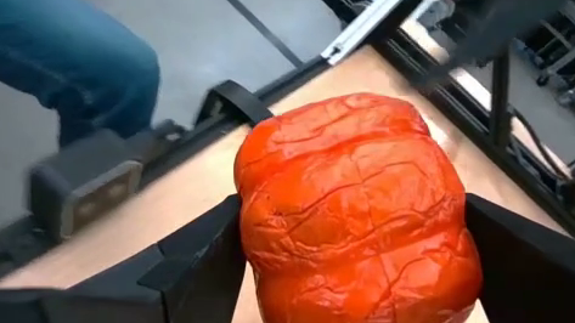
> Can you tell me whether the spot at pixel (401,231) or the spot at pixel (220,98) is closer to the camera? Reply in plain English.
The closer one is the spot at pixel (401,231).
> The spot at pixel (317,22) is how far from the camera? Reply in plain English.
The spot at pixel (317,22) sits about 82.7 inches away.
> Work out how far the spot at pixel (525,80) is from the camera's viewpoint. Reply in plain English.
Roughly 128.2 inches.
> Kindly provide the distance between the spot at pixel (401,231) and the spot at pixel (553,196). Reply in plain English.
Around 20.4 inches.
